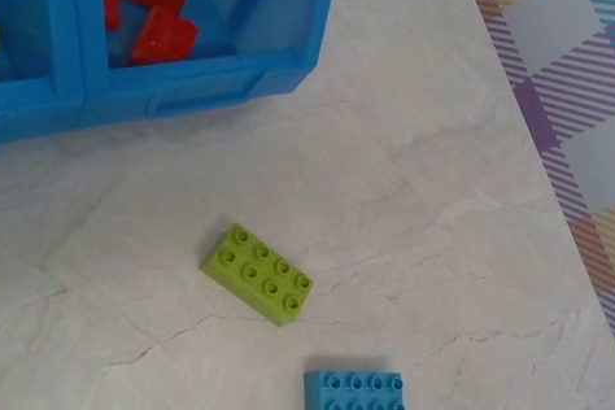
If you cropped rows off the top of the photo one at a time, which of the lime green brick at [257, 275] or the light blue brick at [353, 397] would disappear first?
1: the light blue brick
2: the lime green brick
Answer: 2
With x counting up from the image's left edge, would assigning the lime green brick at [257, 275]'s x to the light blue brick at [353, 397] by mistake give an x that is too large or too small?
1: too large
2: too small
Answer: 2
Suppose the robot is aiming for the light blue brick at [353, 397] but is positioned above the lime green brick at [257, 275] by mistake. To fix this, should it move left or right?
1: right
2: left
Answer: 1
